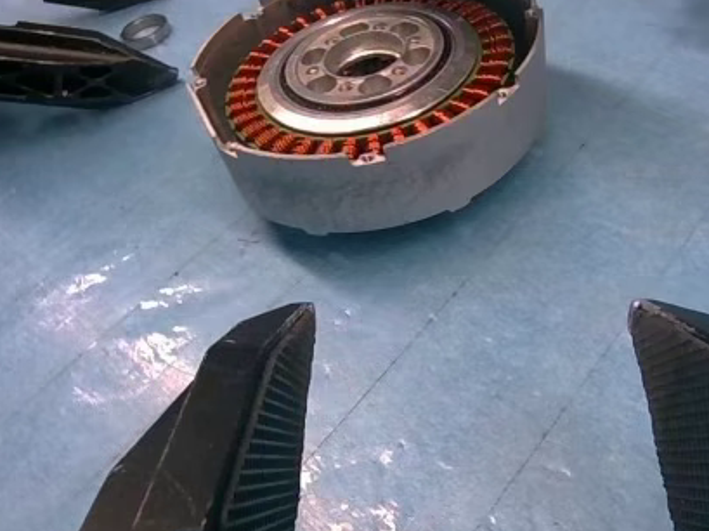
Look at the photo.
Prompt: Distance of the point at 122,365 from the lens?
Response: 0.176 m

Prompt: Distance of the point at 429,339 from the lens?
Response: 0.163 m

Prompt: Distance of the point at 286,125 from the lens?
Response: 0.178 m

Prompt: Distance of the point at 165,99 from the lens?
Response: 0.250 m

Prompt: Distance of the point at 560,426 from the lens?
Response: 0.140 m

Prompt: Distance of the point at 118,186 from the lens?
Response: 0.224 m

